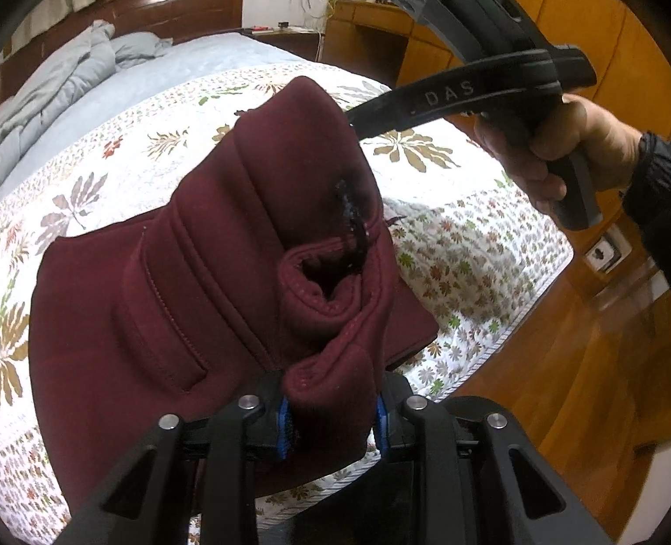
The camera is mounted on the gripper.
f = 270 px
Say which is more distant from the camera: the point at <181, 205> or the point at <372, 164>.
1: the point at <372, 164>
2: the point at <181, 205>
1
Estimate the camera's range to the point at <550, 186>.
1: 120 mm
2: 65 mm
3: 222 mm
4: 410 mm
1
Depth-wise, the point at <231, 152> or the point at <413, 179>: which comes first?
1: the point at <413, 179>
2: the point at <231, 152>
2
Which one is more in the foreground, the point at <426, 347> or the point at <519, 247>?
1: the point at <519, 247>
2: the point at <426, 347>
2
